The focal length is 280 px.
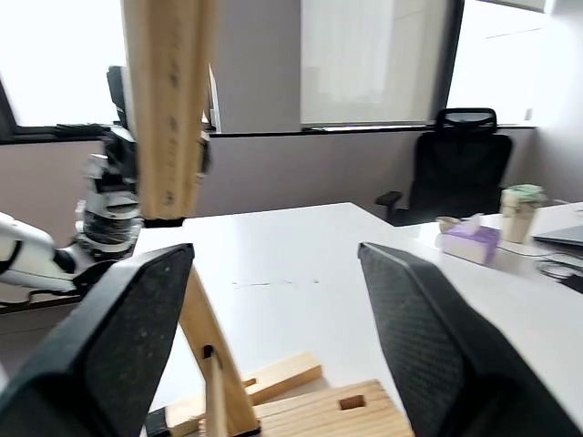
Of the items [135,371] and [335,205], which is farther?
[335,205]

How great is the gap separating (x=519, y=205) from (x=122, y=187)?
0.86 m

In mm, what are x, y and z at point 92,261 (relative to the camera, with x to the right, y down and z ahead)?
(-258, 36, 369)

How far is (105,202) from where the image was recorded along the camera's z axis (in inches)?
13.07

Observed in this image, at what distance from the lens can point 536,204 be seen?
0.69 m

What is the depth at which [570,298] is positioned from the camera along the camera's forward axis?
1.729ft

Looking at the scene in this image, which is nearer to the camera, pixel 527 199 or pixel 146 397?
pixel 146 397

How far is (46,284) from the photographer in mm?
341

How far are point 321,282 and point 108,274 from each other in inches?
21.41

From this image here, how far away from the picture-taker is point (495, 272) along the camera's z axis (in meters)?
0.61

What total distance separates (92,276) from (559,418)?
17.71 inches

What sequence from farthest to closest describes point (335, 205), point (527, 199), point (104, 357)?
point (335, 205)
point (527, 199)
point (104, 357)

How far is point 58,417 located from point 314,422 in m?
0.32

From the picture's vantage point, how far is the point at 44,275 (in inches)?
13.26

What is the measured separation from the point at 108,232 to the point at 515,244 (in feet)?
2.95

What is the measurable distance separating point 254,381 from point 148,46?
371mm

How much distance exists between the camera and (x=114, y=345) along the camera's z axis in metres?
0.06

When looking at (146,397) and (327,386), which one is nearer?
(146,397)

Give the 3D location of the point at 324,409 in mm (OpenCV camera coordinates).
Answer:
(45, 204, 324)

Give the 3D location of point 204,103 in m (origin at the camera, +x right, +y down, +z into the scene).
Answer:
(-0.038, -0.061, 0.130)

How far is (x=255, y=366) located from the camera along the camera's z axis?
40.6 centimetres

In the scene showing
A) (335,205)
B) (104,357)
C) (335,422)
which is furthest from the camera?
(335,205)

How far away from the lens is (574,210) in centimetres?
91.8
